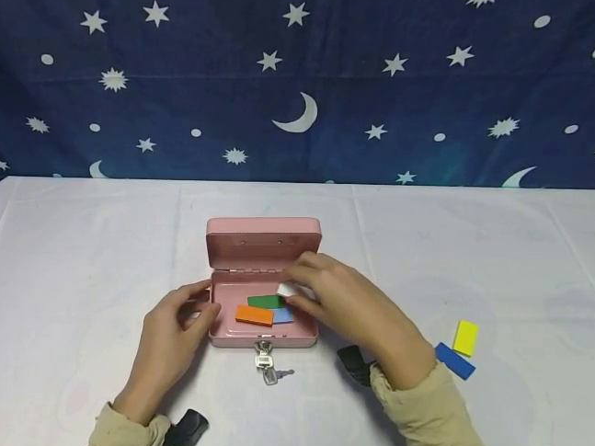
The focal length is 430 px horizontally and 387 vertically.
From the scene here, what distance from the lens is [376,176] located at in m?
0.686

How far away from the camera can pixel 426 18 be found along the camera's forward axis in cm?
50.5

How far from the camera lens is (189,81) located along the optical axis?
0.522 metres

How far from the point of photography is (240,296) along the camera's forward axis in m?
0.538

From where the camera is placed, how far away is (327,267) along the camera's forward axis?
1.457 ft

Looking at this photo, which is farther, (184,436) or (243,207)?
(243,207)

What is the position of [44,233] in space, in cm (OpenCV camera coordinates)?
(-36.1, 1.7, 56.3)

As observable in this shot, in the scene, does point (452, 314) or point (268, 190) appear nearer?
point (452, 314)

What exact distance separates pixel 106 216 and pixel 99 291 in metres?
0.130

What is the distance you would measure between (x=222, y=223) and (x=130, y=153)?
238 mm

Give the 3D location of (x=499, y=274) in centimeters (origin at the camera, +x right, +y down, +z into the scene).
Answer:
(25.3, 7.4, 61.2)

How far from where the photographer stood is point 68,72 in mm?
485

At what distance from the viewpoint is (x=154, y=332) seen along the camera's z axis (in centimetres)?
43.1

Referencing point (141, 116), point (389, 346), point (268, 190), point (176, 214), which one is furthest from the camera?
point (268, 190)

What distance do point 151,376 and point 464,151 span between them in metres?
0.534

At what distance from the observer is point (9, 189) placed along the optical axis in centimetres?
60.8

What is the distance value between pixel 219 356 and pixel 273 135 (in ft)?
1.096

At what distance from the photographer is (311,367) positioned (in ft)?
1.660

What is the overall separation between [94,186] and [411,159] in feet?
1.579

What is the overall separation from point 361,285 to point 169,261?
0.270 metres

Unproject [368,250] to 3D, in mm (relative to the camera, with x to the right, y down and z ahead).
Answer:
(93, 42, 619)

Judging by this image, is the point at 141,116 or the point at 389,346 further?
the point at 141,116

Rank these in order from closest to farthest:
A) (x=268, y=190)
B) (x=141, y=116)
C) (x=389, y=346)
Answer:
(x=389, y=346) < (x=141, y=116) < (x=268, y=190)
